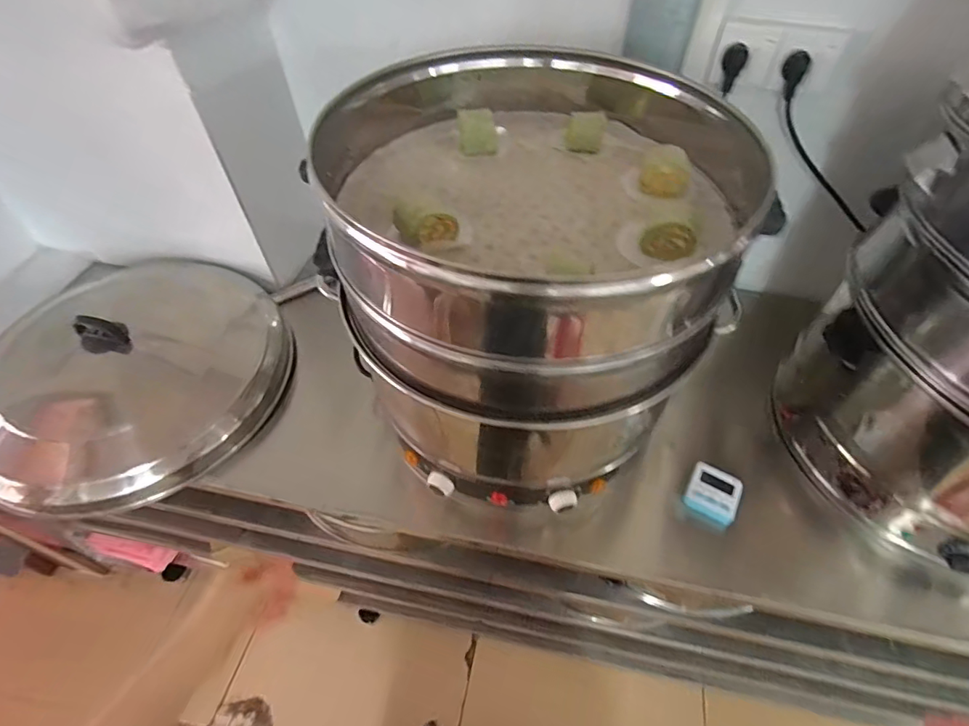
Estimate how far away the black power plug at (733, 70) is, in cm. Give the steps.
Edges: (743, 43), (721, 93)
True size ≈ 8.6 cm
Apparent size = √((743 - 721)² + (93 - 43)²) = 55 px
Focal length ≈ 490 px
Depth = focal length · true size / apparent size = 490 · 8.6 / 55 = 76.6 cm
